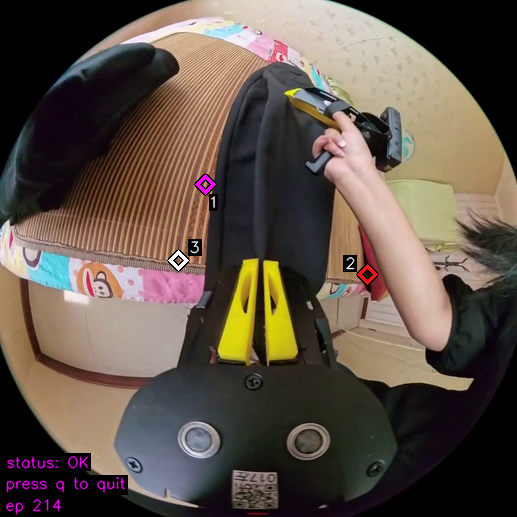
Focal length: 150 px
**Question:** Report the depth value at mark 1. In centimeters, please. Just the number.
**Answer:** 19.3

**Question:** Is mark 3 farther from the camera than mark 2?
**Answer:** no

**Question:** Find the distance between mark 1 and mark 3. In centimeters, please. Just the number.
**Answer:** 11.4

